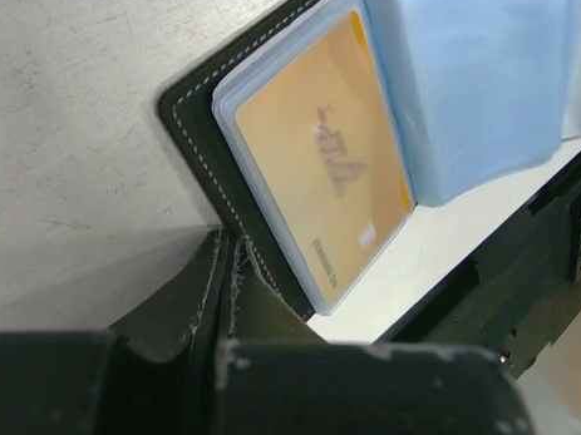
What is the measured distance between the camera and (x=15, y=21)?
0.10 m

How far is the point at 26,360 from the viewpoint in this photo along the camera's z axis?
32 millimetres

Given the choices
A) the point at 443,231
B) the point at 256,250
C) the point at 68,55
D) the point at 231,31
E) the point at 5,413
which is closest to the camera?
the point at 5,413

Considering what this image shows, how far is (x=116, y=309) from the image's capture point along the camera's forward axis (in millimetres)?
136

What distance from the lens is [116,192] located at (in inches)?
4.86

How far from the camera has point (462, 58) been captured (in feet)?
0.54

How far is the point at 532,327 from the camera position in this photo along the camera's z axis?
0.35 metres

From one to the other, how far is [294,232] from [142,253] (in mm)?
47

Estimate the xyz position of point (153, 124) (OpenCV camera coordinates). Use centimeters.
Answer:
(-3.5, -2.4, 12.3)

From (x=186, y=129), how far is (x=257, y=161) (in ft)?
0.07

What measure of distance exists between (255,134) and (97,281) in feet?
0.19

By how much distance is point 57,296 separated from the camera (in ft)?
0.40

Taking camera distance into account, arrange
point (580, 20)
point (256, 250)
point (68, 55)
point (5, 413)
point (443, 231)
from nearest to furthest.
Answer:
point (5, 413)
point (68, 55)
point (256, 250)
point (580, 20)
point (443, 231)

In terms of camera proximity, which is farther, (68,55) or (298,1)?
(298,1)

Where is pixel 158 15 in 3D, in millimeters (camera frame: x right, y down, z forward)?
(-32, -49, 114)

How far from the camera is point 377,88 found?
6.29 inches

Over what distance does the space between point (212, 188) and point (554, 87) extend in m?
0.13

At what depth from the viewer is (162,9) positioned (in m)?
0.11

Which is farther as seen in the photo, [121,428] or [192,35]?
[192,35]

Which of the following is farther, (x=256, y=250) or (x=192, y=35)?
(x=256, y=250)

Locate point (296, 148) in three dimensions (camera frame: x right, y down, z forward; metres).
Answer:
(0.002, -0.020, 0.144)

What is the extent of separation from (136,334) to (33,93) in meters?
0.06
